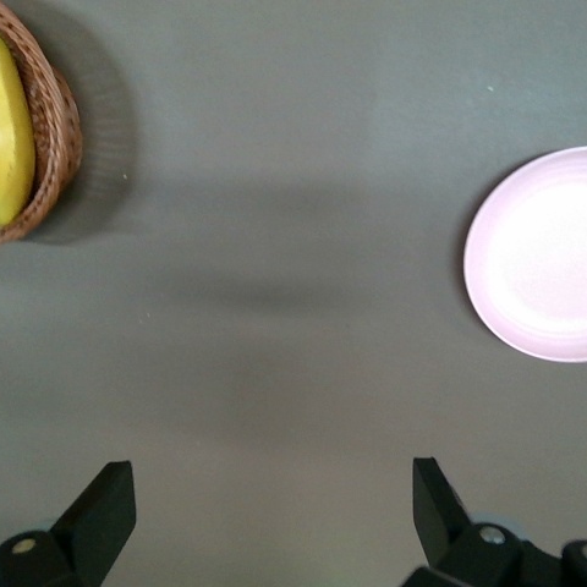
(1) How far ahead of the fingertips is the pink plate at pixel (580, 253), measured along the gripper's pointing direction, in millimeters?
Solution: 276
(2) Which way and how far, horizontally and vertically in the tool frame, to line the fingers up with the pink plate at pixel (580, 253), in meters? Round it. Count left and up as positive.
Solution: -0.27, 0.07
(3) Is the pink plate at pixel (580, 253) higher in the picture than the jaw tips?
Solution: yes
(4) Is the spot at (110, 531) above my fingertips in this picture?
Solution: no
